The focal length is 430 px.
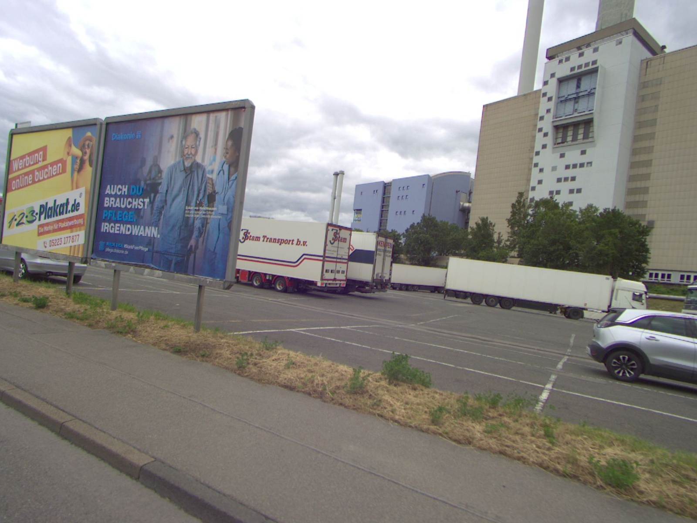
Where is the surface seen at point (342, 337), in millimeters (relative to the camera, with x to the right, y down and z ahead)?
(-157, 1726, 10014)

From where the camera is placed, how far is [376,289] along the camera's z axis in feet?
89.2

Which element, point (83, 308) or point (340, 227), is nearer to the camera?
point (83, 308)

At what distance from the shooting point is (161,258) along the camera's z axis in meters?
7.13

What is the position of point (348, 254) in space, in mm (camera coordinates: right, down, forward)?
(-25, -359, 24725)

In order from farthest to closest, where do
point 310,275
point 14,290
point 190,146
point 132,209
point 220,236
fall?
1. point 310,275
2. point 14,290
3. point 132,209
4. point 190,146
5. point 220,236

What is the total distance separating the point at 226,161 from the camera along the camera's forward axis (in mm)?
6508

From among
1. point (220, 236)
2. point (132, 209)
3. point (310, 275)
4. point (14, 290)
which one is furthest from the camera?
point (310, 275)

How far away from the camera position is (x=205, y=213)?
675 centimetres

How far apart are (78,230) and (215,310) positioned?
4.34 metres

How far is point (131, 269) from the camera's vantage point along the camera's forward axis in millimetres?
7418

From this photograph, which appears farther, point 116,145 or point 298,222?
point 298,222

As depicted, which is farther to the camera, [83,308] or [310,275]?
[310,275]

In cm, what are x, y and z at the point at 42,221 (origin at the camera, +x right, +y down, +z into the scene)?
(-663, -83, 907)

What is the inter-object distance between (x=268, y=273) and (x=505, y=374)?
18493 millimetres

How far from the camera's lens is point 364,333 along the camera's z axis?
11.8 metres

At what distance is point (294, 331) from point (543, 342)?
11035 millimetres

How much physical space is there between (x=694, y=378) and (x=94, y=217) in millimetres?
12278

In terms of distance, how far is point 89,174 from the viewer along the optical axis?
27.3 feet

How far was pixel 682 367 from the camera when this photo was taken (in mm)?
9023

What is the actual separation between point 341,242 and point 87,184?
1662cm

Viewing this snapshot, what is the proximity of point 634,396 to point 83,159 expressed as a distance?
1131cm

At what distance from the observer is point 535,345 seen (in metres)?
15.8
